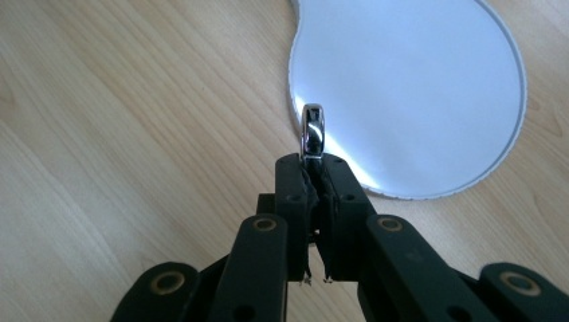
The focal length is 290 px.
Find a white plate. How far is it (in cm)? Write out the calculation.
Location: (408, 66)
Opposite edges: (291, 99), (525, 99)
Apparent span = 525 − 291 = 234 px
True span ≈ 16.6 cm
Depth = focal length × true span / apparent span = 290 × 16.6 / 234 = 20.6 cm
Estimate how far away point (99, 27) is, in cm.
21.2
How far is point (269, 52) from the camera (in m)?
0.214
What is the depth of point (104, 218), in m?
0.195
